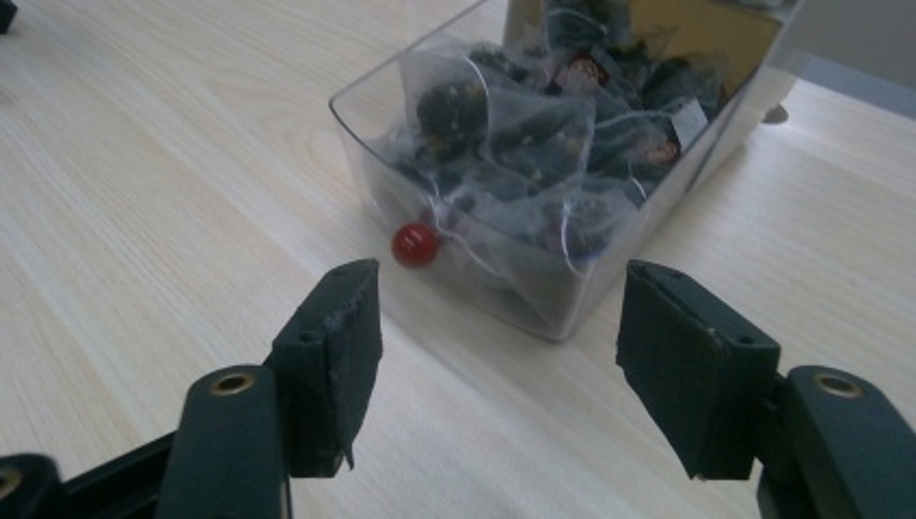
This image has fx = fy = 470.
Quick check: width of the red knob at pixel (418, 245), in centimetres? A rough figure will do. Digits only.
2
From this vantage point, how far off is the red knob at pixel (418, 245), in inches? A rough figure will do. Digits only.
7
